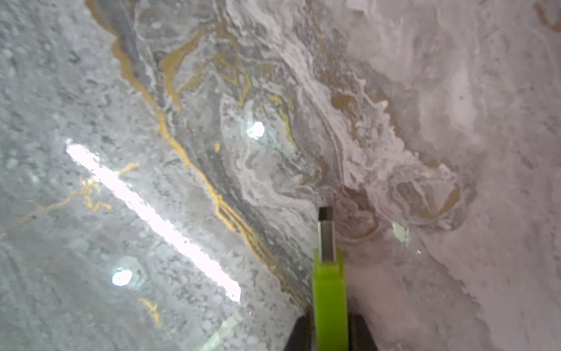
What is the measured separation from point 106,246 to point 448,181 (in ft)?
0.358

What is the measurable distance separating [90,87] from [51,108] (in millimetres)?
13

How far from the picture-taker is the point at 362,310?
0.309 feet

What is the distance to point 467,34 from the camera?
0.243 ft

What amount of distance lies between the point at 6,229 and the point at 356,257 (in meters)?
0.108

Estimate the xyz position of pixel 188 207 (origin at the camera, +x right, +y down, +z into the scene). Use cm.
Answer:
(-2.7, 0.9, 9.4)

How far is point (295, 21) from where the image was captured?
80mm

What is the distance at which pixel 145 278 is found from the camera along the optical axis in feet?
0.331

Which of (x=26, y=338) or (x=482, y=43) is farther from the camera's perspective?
(x=26, y=338)

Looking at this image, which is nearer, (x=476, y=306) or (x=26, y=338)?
(x=476, y=306)

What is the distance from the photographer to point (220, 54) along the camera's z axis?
3.32 inches

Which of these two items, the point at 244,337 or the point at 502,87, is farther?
the point at 244,337

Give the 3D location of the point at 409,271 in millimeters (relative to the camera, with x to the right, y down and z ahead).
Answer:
(43, 30, 90)

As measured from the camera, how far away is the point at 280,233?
0.092 meters

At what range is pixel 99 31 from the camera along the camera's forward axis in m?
0.087

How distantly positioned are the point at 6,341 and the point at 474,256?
0.157m

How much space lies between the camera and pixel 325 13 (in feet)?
0.257

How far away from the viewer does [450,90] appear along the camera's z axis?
0.078 m

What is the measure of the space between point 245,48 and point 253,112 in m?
0.017

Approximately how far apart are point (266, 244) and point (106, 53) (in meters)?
0.069

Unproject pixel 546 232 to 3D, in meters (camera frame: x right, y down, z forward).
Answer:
(0.088, 0.018, 0.081)
